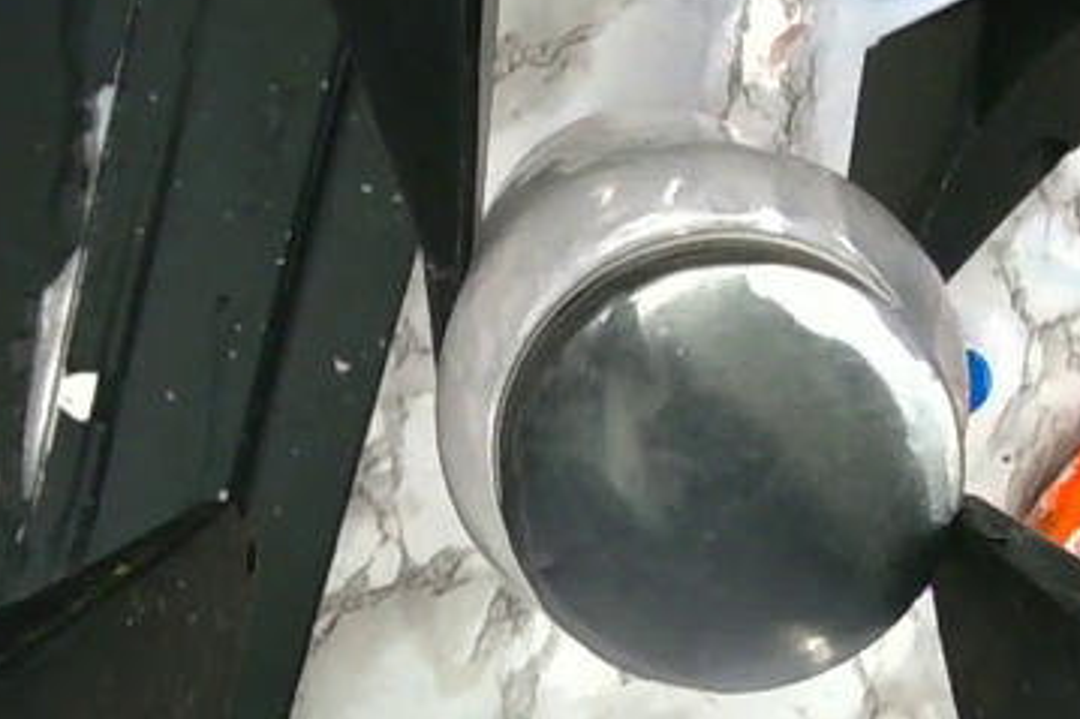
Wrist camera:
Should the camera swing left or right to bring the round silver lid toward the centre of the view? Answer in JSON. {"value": "right"}
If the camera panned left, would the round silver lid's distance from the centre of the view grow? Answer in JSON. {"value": "yes"}
